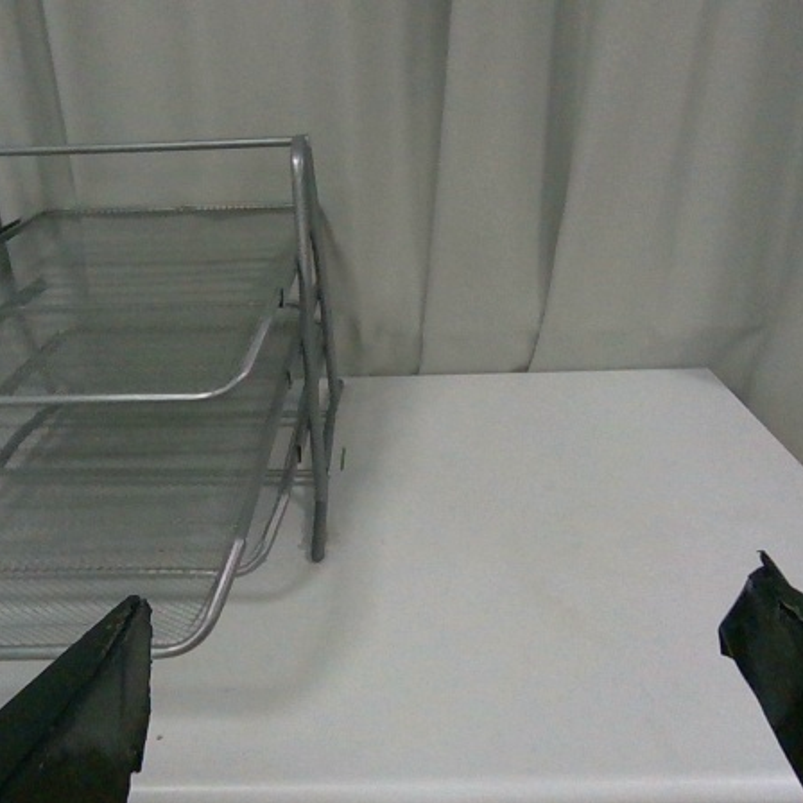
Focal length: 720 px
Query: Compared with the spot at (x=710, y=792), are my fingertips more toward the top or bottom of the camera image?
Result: Top.
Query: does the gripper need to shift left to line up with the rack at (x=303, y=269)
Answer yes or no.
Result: yes
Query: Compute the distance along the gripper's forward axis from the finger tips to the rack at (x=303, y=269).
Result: 40.9 centimeters forward.
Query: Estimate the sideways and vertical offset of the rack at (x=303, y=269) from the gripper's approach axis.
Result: 4.5 centimeters left, 7.6 centimeters down.
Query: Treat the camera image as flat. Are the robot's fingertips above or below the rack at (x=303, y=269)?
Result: Below.
